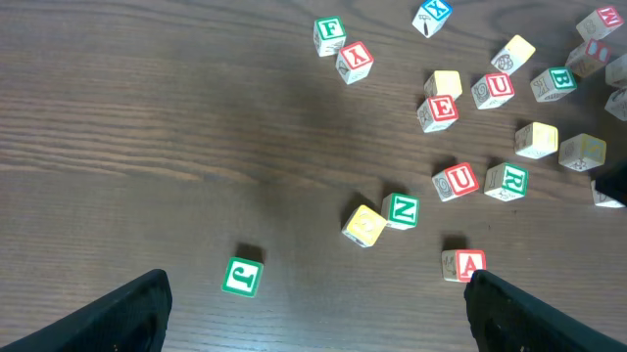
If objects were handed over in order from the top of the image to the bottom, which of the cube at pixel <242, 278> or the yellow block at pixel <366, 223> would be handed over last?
the cube

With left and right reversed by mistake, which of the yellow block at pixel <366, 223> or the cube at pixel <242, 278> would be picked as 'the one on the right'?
the cube

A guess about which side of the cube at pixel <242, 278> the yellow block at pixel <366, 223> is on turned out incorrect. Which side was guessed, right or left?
left

